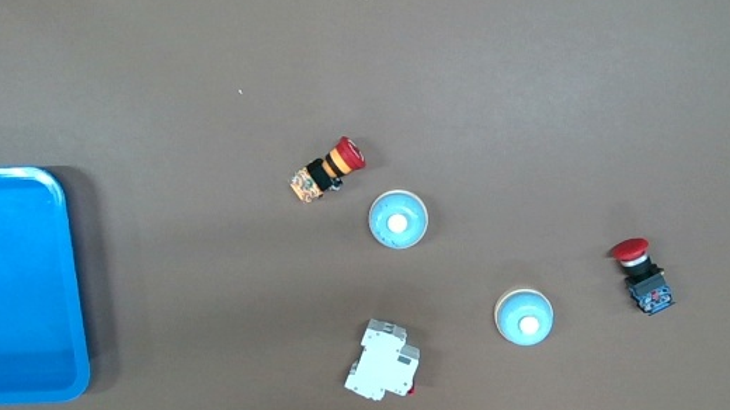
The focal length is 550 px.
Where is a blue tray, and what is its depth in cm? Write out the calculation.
Location: (31, 355)
Endpoints: (31, 167), (31, 402)
Apparent size = 402 - 167 = 235 px
Real size ~ 26.3 cm
Distance = focal length * real size / apparent size = 550 * 26.3 / 235 = 61.6 cm
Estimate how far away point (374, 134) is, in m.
0.584
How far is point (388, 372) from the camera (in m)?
0.588
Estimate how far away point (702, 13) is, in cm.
55.8
